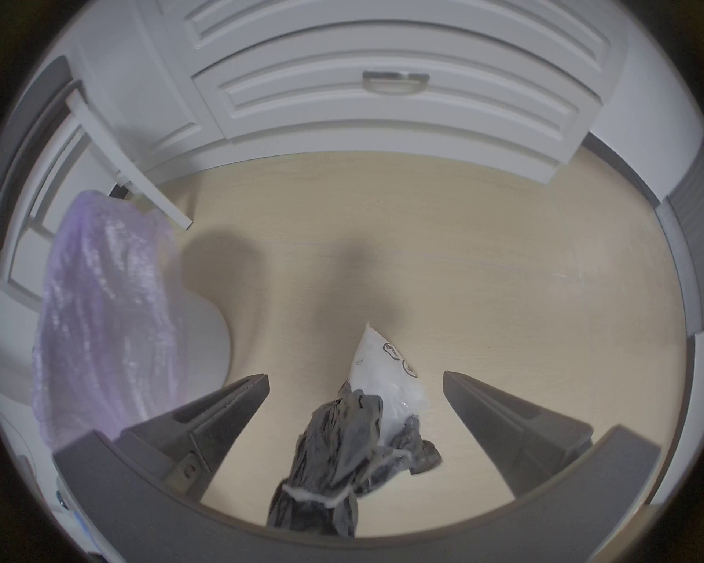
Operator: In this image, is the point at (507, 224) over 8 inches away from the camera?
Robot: Yes.
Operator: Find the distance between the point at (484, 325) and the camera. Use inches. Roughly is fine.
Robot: Looking through the camera, the point at (484, 325) is about 9 inches away.
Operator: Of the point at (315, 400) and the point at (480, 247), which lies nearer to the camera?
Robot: The point at (315, 400) and the point at (480, 247) differ in depth, and the closer of them is the point at (315, 400).
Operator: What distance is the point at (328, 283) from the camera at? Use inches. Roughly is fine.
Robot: From the viewpoint of this photo, the point at (328, 283) is 11 inches away.
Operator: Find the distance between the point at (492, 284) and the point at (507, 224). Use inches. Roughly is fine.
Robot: The Euclidean distance from the point at (492, 284) to the point at (507, 224) measures 5 inches.
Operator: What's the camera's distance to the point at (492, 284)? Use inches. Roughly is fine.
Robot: The z-distance from the camera to the point at (492, 284) is 10 inches.
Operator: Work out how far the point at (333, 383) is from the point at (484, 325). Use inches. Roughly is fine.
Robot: The 3D distance between the point at (333, 383) and the point at (484, 325) comes to 8 inches.
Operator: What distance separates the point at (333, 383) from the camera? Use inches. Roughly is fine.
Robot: Looking through the camera, the point at (333, 383) is about 9 inches away.
